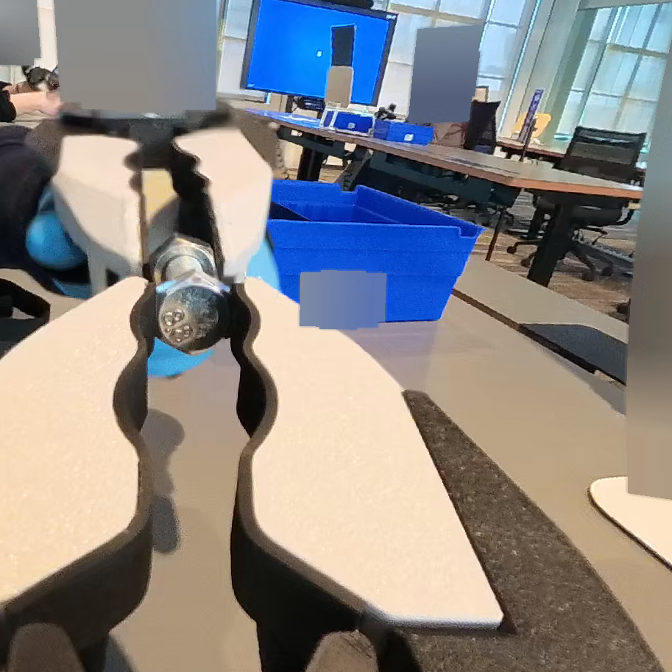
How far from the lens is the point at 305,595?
70mm

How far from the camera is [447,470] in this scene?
0.291 ft

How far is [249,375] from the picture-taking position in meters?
0.10

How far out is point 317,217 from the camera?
2.494 feet

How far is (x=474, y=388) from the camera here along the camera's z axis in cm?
52.3

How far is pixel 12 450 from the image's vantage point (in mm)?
74

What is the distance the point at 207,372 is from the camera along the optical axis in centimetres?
44.3

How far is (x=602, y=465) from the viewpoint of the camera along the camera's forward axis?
1.485 ft

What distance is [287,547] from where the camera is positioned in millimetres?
72
